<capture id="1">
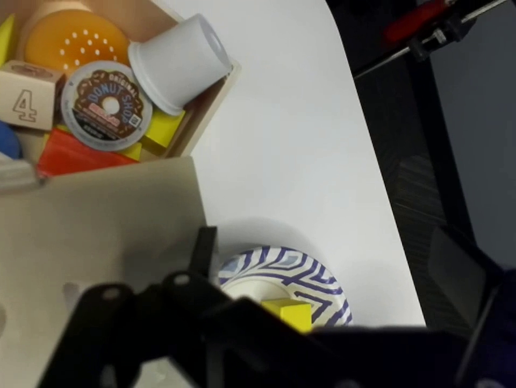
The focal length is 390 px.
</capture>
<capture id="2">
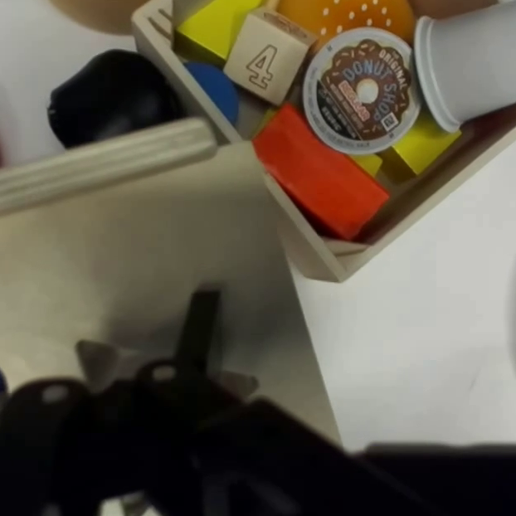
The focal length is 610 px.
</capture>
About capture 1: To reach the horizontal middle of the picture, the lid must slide right.
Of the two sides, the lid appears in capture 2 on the right.
